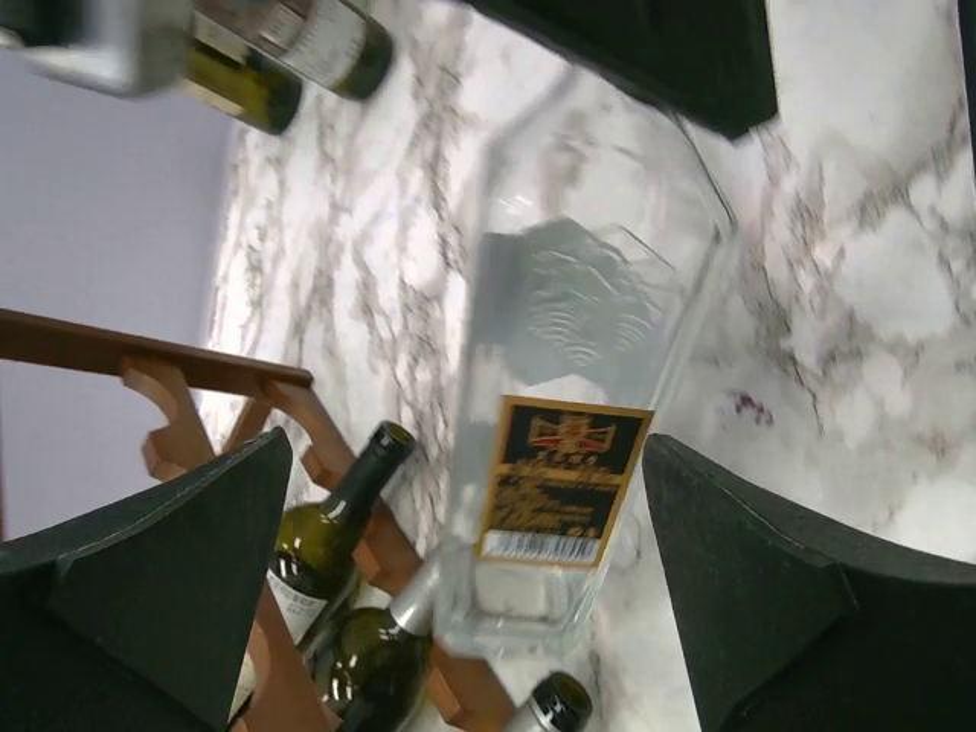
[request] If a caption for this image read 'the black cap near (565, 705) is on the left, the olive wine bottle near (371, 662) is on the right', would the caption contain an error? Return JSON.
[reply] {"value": "yes"}
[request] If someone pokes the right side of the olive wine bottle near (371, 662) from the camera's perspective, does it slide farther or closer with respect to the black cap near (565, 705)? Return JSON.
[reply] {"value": "farther"}
